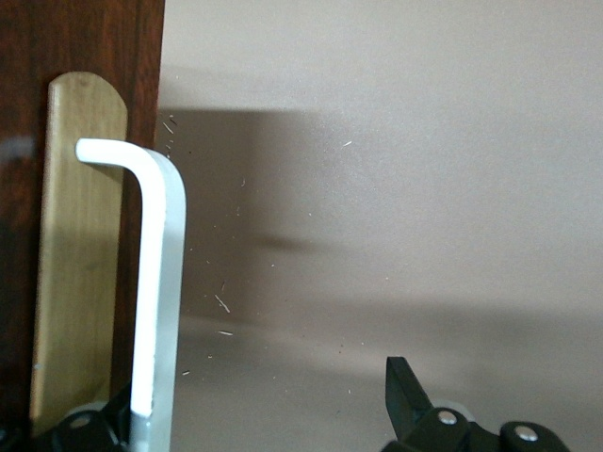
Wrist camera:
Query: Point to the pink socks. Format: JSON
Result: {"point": null}
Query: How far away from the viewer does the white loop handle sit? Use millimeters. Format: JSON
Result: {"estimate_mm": 107}
